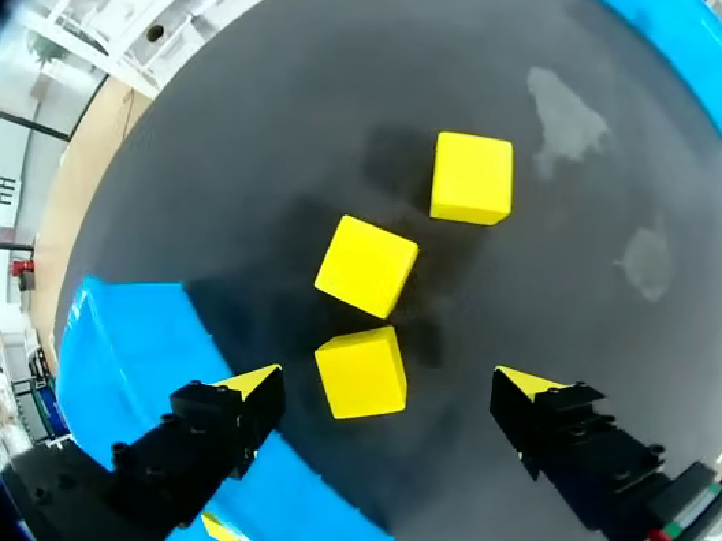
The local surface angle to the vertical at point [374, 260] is 88°.
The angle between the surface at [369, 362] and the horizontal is 5°.
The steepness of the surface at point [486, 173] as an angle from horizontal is 1°.
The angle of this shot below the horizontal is 79°.
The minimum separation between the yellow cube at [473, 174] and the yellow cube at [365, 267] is 16 millimetres.
